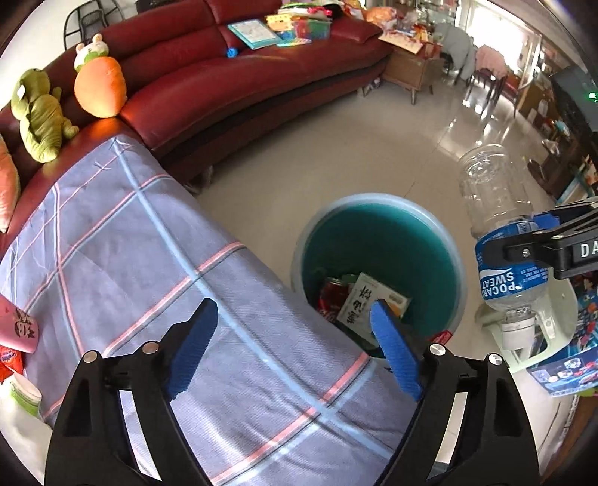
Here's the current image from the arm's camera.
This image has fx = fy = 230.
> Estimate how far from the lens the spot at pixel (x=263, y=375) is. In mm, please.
147 mm
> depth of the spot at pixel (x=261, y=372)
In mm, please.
148 mm
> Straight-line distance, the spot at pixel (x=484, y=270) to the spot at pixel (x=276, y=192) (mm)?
830 mm
